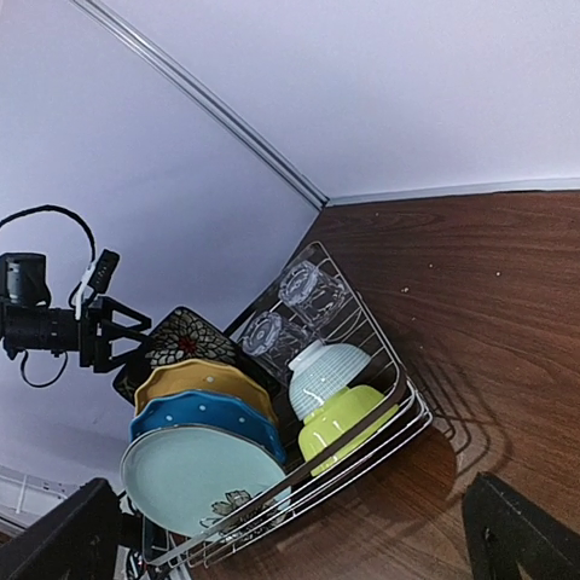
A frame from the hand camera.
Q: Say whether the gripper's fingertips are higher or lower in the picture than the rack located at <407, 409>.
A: lower
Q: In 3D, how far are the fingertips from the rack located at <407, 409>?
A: 271 mm
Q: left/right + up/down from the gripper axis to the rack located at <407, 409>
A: right by 104 mm / down by 145 mm
